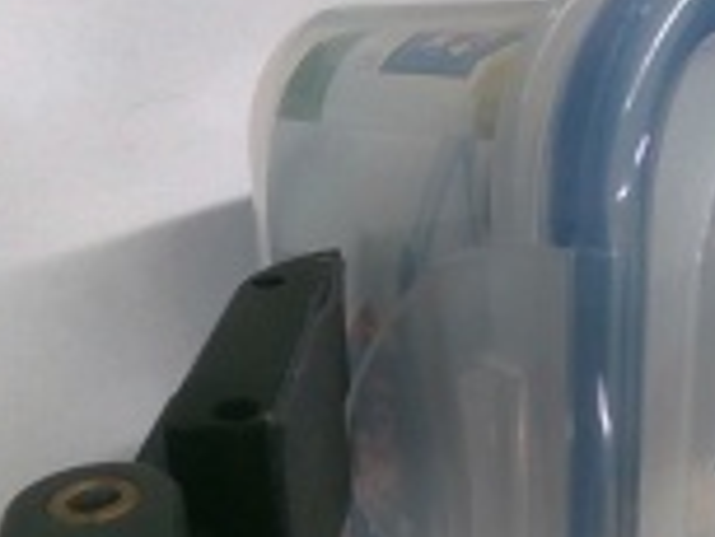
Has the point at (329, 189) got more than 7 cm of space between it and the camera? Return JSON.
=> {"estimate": true}
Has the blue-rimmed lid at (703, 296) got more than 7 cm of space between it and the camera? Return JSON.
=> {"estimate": true}
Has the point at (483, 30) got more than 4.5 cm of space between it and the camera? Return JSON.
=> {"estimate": true}
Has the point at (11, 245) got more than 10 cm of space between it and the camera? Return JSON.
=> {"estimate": true}
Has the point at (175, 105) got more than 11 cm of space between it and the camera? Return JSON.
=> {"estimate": true}
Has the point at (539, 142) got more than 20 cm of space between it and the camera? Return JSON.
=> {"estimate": false}
